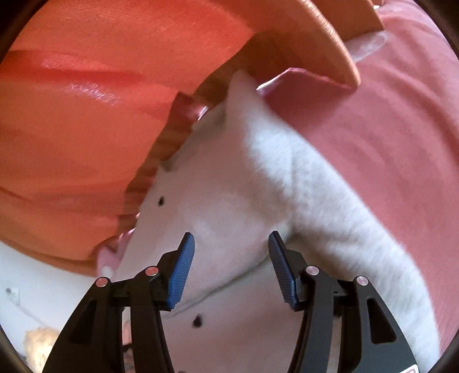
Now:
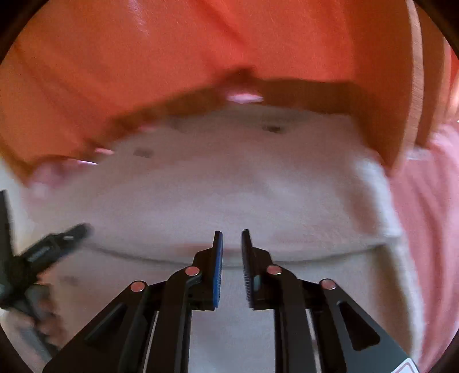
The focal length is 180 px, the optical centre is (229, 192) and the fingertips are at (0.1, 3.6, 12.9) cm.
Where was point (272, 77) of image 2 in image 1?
[195, 88]
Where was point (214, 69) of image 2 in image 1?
[160, 109]
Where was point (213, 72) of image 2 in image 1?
[162, 112]
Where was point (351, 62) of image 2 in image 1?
[236, 22]
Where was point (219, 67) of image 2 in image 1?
[162, 105]
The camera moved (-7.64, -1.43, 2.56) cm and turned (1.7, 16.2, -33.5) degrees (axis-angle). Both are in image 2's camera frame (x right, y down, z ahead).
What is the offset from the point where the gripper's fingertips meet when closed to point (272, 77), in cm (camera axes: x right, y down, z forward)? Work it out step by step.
Match in image 1: (195, 88)
Lens distortion: large, but it mostly cancels out here
With the camera's turn undone = (195, 88) rotated by (-1.7, -16.2, 33.5) degrees = (209, 74)
Parallax in x = 209 - 272 = -63 px
Pixels from centre = 209 - 229 = -20 px
Depth = (focal length × move right - pixels from centre × move ahead) / parallax = (180 × (-7.64) - (-20) × 2.56) / (-63) = (-1375.2 - (-51.2)) / (-63) = -1324 / (-63) = 21.0 cm
Right of the camera ≈ 6.1 cm
Down from the camera ≈ -16.1 cm
From the fingertips = (right, down, depth) - fingertips = (6.1, -16.1, 21.0) - (0.1, 3.6, 12.9) = (6.0, -19.7, 8.1) cm
Between the fingers? no
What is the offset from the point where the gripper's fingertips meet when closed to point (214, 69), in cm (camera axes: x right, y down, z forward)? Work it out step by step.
Match in image 1: (160, 109)
Lens distortion: large, but it mostly cancels out here
With the camera's turn undone = (160, 109) rotated by (-1.7, -16.2, 33.5) degrees = (164, 64)
Parallax in x = 164 - 214 = -50 px
Pixels from centre = 164 - 229 = -65 px
Depth = (focal length × move right - pixels from centre × move ahead) / parallax = (180 × (-7.64) - (-65) × 2.56) / (-50) = (-1375.2 - (-166.4)) / (-50) = -1208.8 / (-50) = 24.2 cm
Right of the camera ≈ -2.4 cm
Down from the camera ≈ -20.1 cm
From the fingertips = (right, down, depth) - fingertips = (-2.4, -20.1, 24.2) - (0.1, 3.6, 12.9) = (-2.5, -23.7, 11.3) cm
Between the fingers? no
